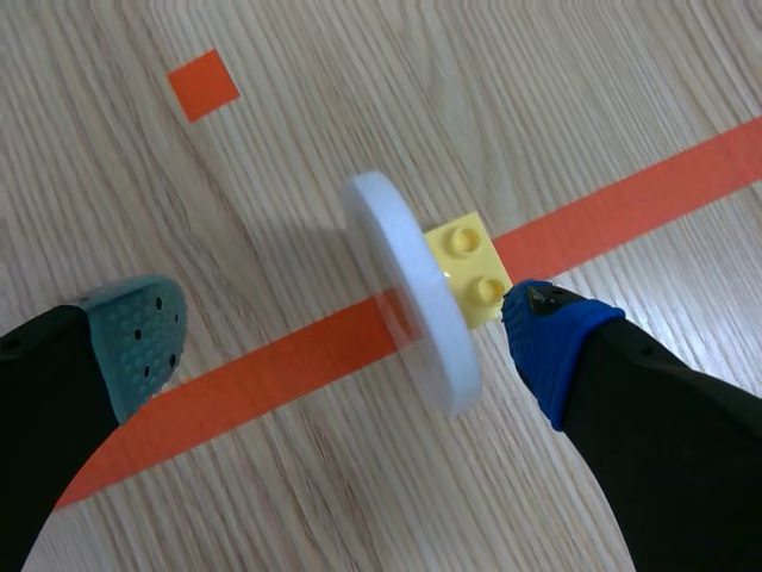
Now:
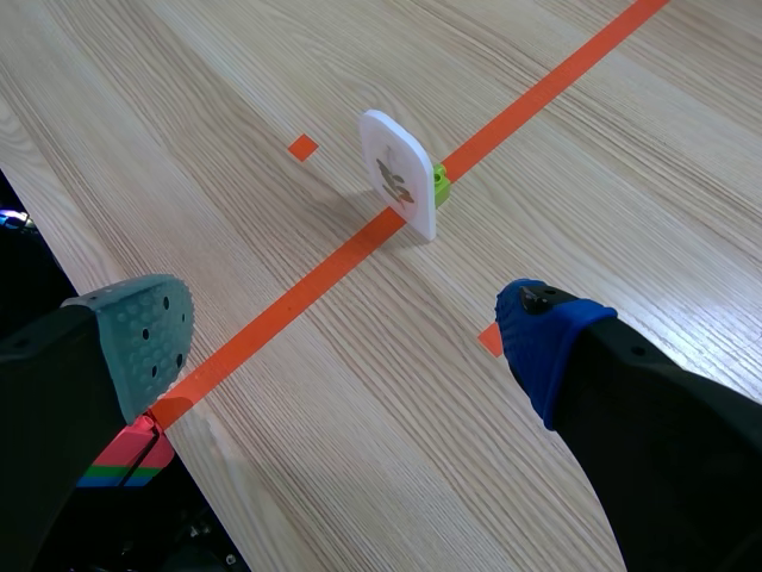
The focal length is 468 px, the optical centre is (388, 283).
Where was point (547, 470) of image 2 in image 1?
out of view
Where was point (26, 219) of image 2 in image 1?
out of view
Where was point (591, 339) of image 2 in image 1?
on the gripper
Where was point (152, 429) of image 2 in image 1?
out of view
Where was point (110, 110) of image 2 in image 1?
out of view
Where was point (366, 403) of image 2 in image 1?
out of view
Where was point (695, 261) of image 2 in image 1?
out of view
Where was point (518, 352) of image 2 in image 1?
on the gripper
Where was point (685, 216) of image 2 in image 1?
out of view
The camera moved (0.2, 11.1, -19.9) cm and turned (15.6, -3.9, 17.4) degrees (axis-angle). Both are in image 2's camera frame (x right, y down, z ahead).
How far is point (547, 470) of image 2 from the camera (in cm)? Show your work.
Same point in image 1: out of view, so can't triangulate
Depth: about 27.9 cm
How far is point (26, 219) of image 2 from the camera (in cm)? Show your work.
Same point in image 1: out of view, so can't triangulate
Depth: about 39.7 cm
